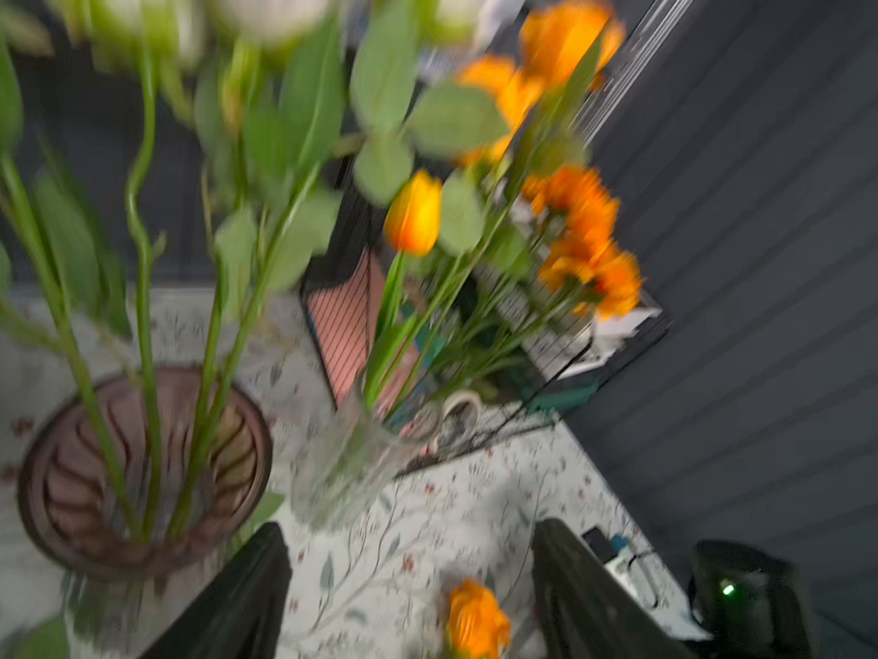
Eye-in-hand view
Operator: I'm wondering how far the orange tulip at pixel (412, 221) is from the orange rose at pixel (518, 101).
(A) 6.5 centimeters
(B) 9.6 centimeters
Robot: (B) 9.6 centimeters
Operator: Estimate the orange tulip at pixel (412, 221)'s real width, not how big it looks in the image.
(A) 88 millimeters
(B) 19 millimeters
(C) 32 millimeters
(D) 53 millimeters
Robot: (C) 32 millimeters
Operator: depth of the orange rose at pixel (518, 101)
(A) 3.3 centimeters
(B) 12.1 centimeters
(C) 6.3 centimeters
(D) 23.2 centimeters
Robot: (D) 23.2 centimeters
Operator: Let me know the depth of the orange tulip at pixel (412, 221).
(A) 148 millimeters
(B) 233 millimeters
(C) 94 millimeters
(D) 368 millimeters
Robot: (B) 233 millimeters
